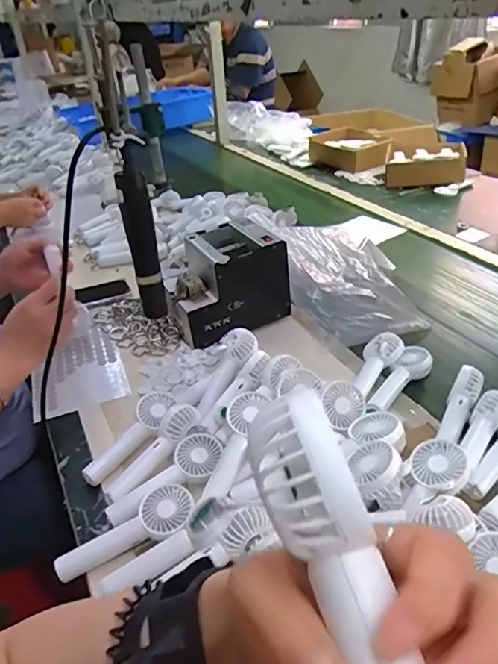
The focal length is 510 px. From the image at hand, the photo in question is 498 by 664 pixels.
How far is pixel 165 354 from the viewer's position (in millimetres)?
809

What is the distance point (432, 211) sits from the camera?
123.7 cm

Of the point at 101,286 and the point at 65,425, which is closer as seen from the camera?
the point at 65,425

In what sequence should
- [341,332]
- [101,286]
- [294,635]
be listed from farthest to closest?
[101,286], [341,332], [294,635]

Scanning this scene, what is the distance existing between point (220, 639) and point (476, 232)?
3.489 ft

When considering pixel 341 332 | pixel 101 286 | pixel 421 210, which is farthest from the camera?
pixel 421 210

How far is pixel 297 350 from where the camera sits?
744mm

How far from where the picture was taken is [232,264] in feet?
2.49

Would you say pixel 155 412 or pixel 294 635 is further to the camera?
pixel 155 412

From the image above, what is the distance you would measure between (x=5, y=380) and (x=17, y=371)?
0.02 m

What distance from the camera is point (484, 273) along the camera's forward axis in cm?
97.4

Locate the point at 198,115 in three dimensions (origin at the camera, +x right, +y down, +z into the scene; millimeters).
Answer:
(-223, -959, 2247)

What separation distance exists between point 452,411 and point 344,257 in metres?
0.38

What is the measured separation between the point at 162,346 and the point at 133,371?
73mm

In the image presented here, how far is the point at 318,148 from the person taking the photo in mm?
1615

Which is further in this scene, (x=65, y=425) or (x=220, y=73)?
(x=220, y=73)

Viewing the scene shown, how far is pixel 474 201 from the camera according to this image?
125.4 centimetres

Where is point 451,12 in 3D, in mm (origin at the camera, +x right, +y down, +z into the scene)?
(183, -289, 459)

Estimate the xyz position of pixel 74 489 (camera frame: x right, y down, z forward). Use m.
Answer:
(-0.205, 0.185, 0.598)

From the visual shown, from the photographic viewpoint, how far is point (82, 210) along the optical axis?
56.52 inches

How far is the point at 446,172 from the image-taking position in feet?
4.50

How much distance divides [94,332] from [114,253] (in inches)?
11.90

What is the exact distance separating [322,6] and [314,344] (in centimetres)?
44.3
